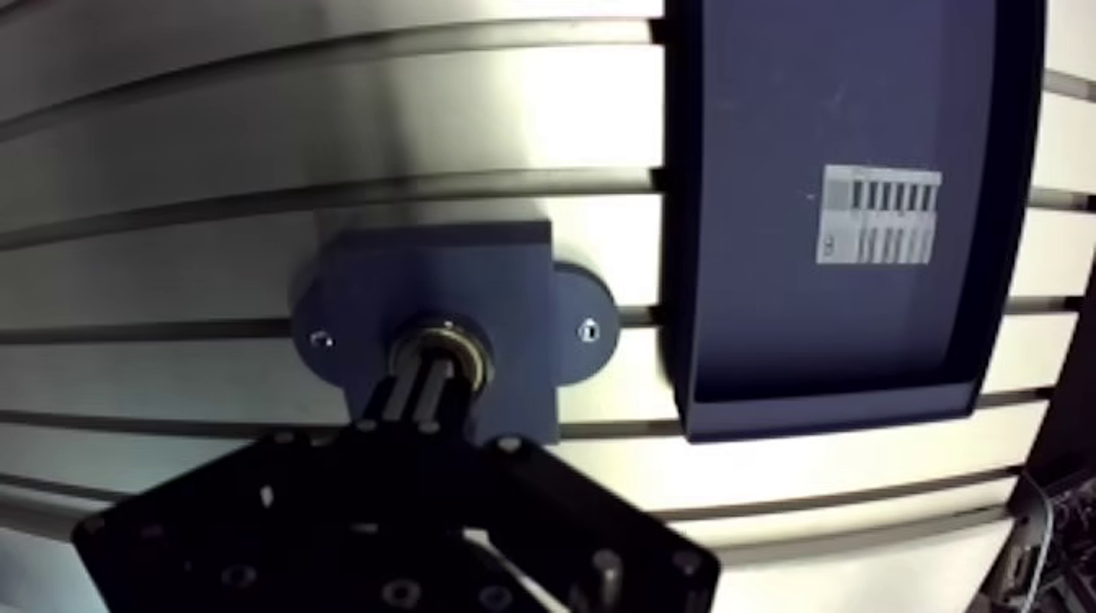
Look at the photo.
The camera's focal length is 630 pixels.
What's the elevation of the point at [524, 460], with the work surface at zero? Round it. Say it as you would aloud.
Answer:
Four inches.
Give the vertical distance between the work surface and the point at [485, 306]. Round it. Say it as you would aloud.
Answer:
One inch.
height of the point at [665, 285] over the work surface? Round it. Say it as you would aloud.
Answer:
Zero inches.
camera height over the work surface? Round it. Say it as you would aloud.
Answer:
Eight inches.
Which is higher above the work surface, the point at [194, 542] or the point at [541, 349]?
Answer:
The point at [194, 542].
